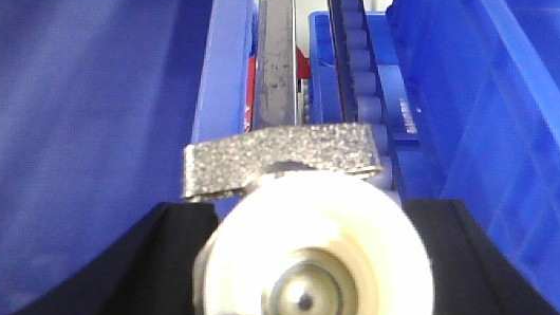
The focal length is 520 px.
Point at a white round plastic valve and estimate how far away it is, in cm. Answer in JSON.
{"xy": [316, 259], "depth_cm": 8.8}
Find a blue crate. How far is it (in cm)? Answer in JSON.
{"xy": [506, 44], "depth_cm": 26.6}
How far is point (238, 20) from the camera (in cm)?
24.7
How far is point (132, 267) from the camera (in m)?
0.087
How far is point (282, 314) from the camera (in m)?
0.083
